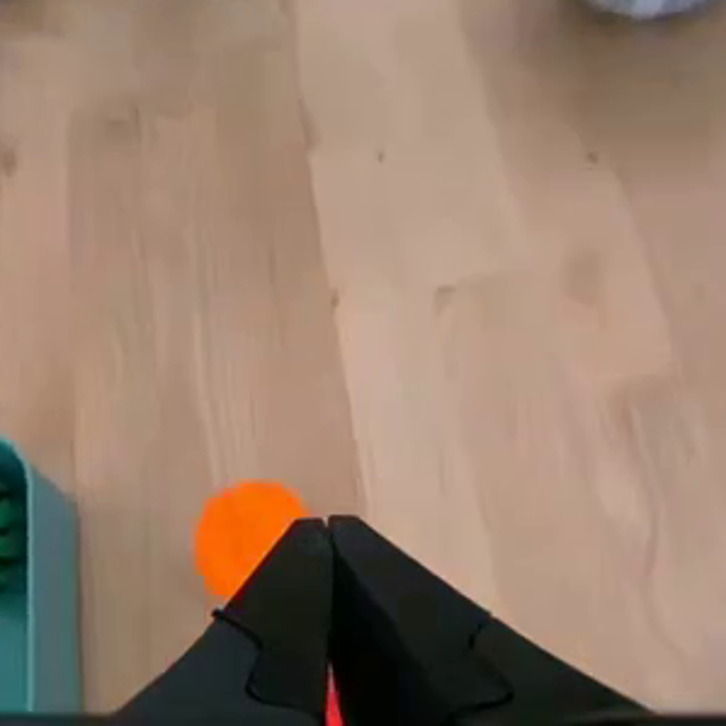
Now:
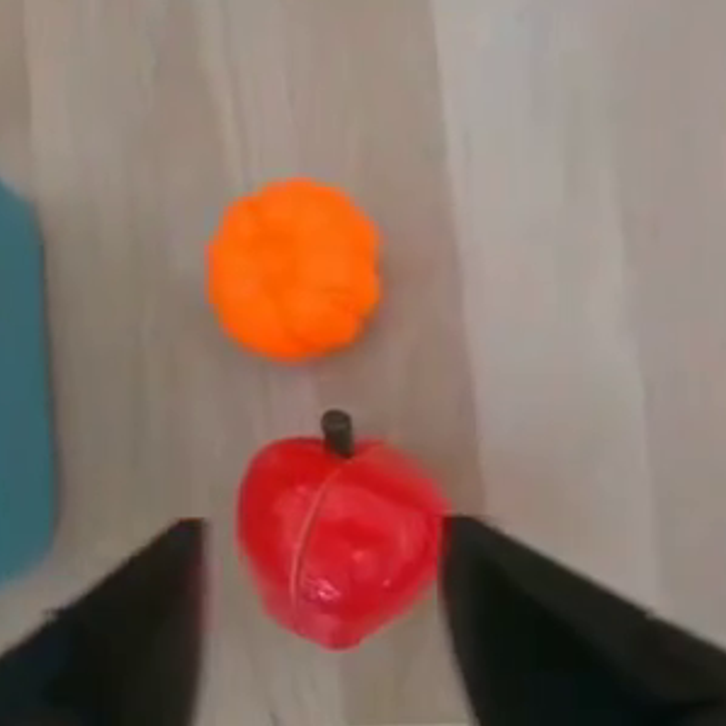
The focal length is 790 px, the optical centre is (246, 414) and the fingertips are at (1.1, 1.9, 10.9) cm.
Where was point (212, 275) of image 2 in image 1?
[198, 548]
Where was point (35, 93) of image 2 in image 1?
[79, 425]
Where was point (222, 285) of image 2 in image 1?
[204, 555]
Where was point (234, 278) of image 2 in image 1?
[213, 550]
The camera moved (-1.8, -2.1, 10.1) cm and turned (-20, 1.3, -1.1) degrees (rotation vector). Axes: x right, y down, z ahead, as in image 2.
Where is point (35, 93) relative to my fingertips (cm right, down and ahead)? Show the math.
Same point in image 1: (79, 425)
Lens distortion: small
Without the rotation = (79, 425) rotated by (20, -1.3, 1.1) degrees = (52, 134)
Parallax in y = 134 - 93 = 41 px
Pixels from centre = 134 - 414 = -280 px
Depth = (focal length * move down - pixels from centre * move ahead) / parallax = (790 * (-2.1) - (-280) * 10.1) / 41 = (-1659 - (-2828)) / 41 = 1169 / 41 = 28.5 cm
Right of the camera = (x - centre x) * depth / focal length = (35 - 246) * 28.5 / 790 = -7.6 cm
Down from the camera = (y - centre y) * depth / focal length = (93 - 414) * 28.5 / 790 = -11.6 cm
From the fingertips = (right, down, depth) - fingertips = (-7.6, -11.6, 28.5) - (1.1, 1.9, 10.9) = (-8.7, -13.5, 17.6) cm
Between the fingers? no
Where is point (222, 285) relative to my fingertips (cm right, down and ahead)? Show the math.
Same point in image 1: (204, 555)
Lens distortion: small
Without the rotation = (204, 555) rotated by (20, -1.3, 1.1) degrees = (186, 275)
Parallax in x = 186 - 222 = -36 px
Pixels from centre = 186 - 246 = -60 px
Depth = (focal length * move right - pixels from centre * move ahead) / parallax = (790 * (-1.8) - (-60) * 10.1) / (-36) = (-1422 - (-606)) / (-36) = -816 / (-36) = 22.7 cm
Right of the camera = (x - centre x) * depth / focal length = (222 - 246) * 22.7 / 790 = -0.7 cm
Down from the camera = (y - centre y) * depth / focal length = (285 - 414) * 22.7 / 790 = -3.7 cm
From the fingertips = (right, down, depth) - fingertips = (-0.7, -3.7, 22.7) - (1.1, 1.9, 10.9) = (-1.8, -5.6, 11.8) cm
Between the fingers? no
